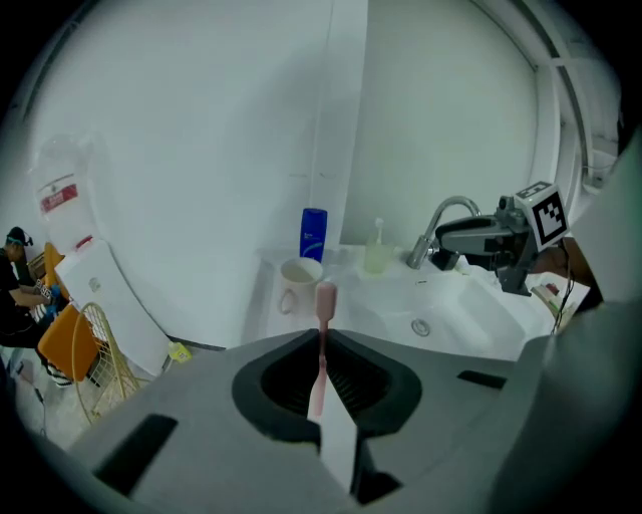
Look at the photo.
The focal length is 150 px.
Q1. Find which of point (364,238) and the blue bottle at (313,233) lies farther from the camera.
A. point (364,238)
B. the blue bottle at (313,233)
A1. A. point (364,238)

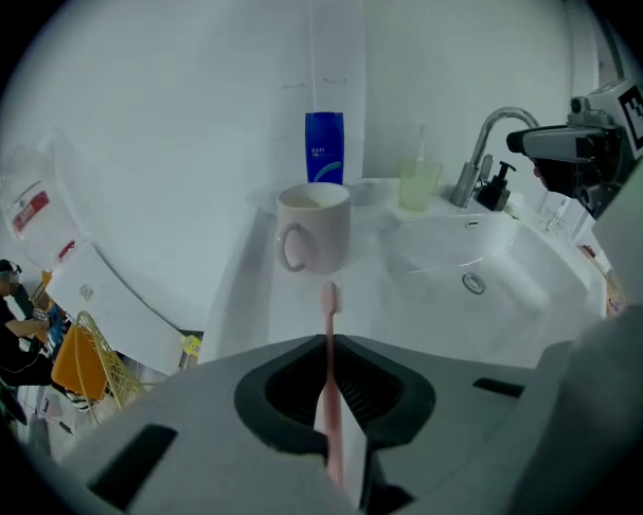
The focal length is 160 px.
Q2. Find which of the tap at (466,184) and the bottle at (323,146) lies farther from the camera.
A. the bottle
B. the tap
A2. B. the tap

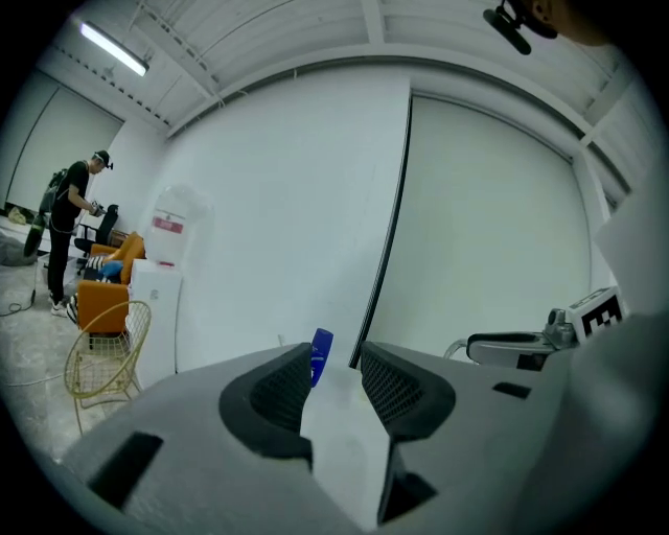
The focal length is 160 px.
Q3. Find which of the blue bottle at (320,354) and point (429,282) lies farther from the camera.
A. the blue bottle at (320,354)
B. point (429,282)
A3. B. point (429,282)

